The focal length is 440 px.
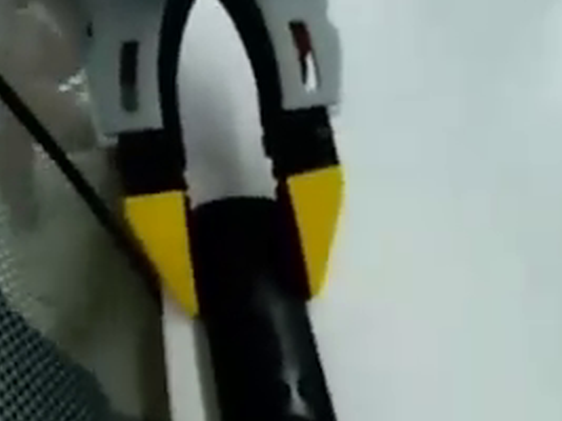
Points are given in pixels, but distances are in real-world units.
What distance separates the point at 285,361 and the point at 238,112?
14.9 cm

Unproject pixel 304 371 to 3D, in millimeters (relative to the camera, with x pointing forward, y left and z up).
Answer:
(137, -7, -52)

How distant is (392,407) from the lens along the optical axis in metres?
0.147

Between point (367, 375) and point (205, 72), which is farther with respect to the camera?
point (205, 72)

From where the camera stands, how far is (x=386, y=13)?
0.335 metres

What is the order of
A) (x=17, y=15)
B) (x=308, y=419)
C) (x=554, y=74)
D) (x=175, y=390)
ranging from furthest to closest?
(x=554, y=74), (x=17, y=15), (x=175, y=390), (x=308, y=419)

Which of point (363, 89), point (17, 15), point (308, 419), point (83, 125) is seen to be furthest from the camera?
point (363, 89)

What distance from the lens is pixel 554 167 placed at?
0.759 feet

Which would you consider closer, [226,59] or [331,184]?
[331,184]

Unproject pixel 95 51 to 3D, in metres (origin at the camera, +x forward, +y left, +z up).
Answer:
(0.140, 0.064, 0.057)

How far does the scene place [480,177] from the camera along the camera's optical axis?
0.724 ft

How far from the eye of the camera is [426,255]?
0.188 m

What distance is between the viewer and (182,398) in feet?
0.475

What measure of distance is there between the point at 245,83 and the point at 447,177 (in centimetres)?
12.9

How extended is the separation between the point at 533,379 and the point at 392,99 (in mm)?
175

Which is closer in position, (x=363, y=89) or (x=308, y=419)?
(x=308, y=419)

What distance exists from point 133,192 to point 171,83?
0.043 meters

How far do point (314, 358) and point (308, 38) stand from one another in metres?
0.112

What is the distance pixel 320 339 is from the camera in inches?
6.43

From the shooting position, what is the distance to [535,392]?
0.148 metres

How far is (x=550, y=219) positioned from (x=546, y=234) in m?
0.012

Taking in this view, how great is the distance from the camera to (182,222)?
149mm

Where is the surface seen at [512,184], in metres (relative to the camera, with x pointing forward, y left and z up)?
(0.219, -0.125, 0.017)
